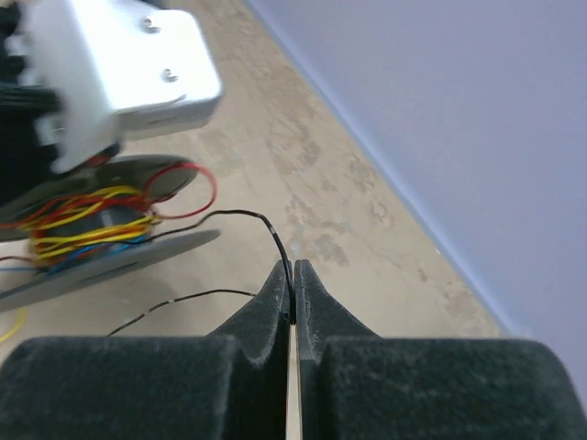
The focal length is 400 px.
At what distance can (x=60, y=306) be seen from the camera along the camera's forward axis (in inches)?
15.87

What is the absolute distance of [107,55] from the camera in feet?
0.447

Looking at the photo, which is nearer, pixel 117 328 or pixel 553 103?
pixel 117 328

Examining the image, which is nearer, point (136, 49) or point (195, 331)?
point (136, 49)

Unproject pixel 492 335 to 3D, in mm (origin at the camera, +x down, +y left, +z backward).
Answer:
(200, -343, -677)

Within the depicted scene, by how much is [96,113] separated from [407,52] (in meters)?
0.573

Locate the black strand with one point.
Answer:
(274, 235)

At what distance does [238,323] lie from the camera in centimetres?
8.6

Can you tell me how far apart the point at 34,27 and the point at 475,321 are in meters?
0.705

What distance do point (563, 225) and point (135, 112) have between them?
24.96 inches

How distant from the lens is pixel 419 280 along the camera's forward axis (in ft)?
2.129

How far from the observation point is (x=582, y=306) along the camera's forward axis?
617mm

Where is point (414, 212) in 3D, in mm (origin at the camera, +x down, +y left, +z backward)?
(-14, -216, -711)

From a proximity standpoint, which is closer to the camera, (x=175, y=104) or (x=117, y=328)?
(x=175, y=104)

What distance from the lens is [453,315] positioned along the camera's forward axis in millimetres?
653

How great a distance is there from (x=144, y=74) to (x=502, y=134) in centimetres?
56.9

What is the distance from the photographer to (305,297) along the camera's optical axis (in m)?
0.102

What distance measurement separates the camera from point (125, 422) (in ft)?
0.097
